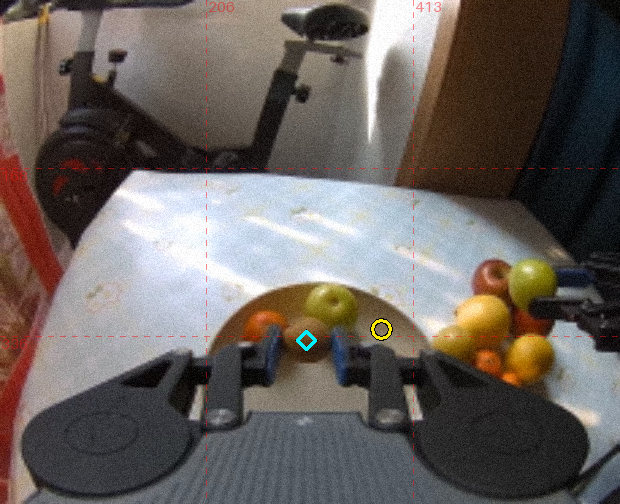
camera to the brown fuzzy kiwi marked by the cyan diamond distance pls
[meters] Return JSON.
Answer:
{"answer_m": 0.146}
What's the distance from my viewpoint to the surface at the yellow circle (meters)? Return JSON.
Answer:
{"answer_m": 0.265}
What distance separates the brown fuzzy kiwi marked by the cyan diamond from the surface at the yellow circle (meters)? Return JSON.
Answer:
{"answer_m": 0.141}
